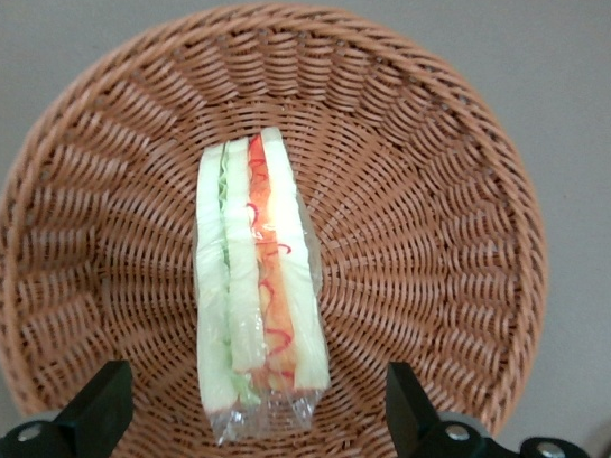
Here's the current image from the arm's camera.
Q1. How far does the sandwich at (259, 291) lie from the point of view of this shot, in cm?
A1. 17.7 cm.

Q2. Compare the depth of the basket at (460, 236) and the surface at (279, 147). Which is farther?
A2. The basket at (460, 236).

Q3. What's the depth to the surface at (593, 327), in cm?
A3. 30.7 cm.

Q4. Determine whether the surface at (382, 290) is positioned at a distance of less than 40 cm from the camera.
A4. Yes.

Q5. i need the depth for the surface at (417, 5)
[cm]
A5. 28.5 cm.

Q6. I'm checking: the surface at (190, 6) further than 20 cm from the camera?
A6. Yes.

